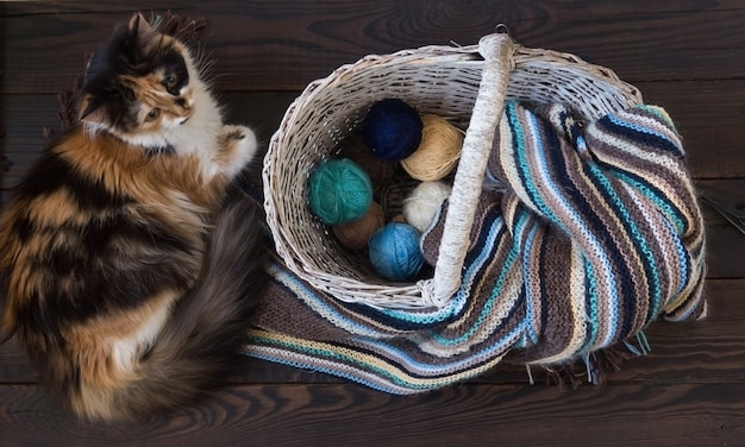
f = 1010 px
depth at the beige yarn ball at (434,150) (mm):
1185
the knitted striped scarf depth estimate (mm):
1077
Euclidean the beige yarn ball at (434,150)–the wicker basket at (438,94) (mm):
69
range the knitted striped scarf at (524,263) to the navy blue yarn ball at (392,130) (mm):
221
